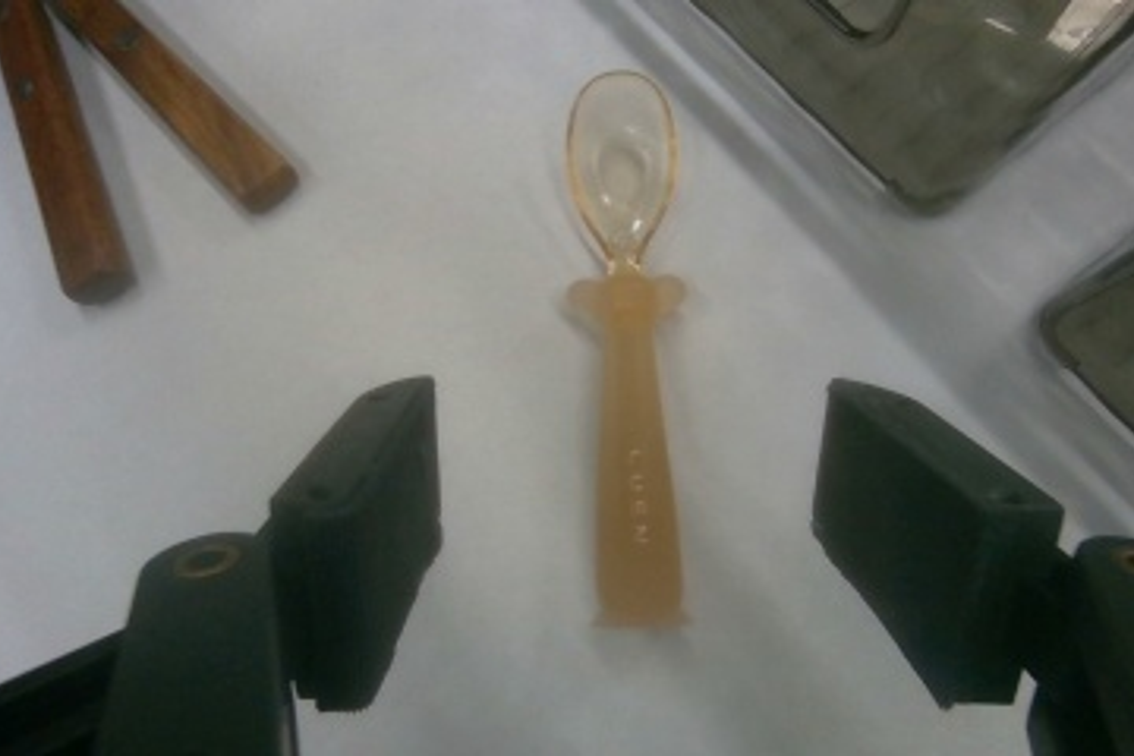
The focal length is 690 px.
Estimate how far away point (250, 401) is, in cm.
16.7
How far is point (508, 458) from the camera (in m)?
0.161
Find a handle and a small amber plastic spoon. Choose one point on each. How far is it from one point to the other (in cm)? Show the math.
Handle: pixel (250, 165), depth ≈ 17.3 cm
Small amber plastic spoon: pixel (618, 133), depth ≈ 18.2 cm
Gap in the image plane ≈ 9.5 cm
Depth gap = 18.2 - 17.3 = 0.9 cm
Total distance = sqrt(gap in the image plane^2 + depth gap^2) = sqrt(9.5^2 + 0.9^2) = 9.5 cm
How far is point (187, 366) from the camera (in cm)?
17.0
